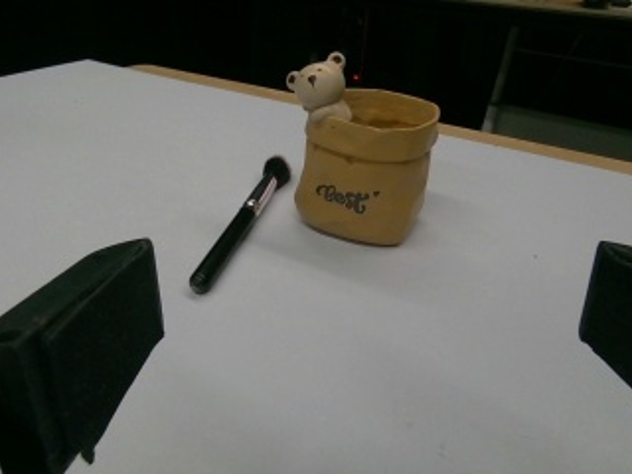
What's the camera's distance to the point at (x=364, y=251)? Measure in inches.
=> About 10.4 inches.
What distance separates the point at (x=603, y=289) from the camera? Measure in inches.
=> Roughly 3.2 inches from the viewpoint.
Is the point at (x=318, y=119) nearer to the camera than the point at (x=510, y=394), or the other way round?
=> The point at (x=510, y=394) sits closer.
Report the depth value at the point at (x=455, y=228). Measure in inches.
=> The camera is 11.4 inches from the point at (x=455, y=228).
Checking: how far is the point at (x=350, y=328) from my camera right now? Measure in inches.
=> About 8.3 inches.
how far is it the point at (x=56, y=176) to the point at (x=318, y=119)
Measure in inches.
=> My estimate is 9.1 inches.
